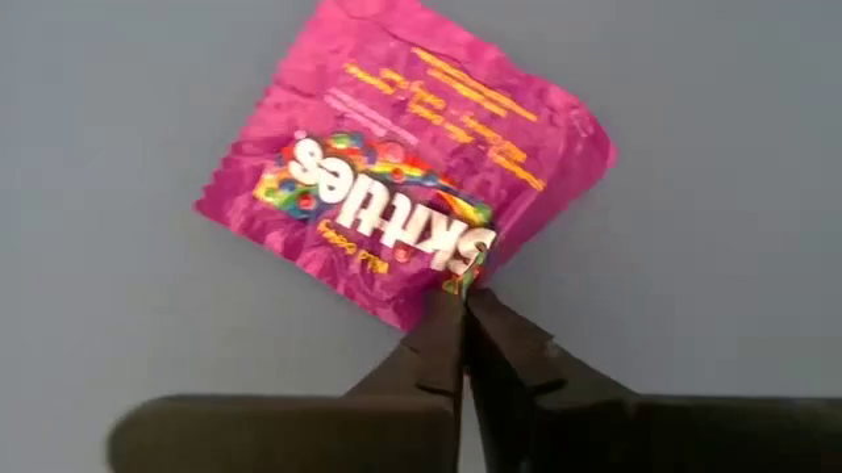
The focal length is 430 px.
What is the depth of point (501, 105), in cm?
9.9
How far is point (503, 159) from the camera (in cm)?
10.0
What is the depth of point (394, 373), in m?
0.064
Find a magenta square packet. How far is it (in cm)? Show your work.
Location: (413, 155)
Opposite edges: (271, 84), (529, 237)
Apparent size = √((529 − 271)² + (237 − 84)²) = 300 px
Actual size ≈ 7.3 cm
Distance = focal length × actual size ÷ apparent size = 430 × 7.3 ÷ 300 = 10.5 cm
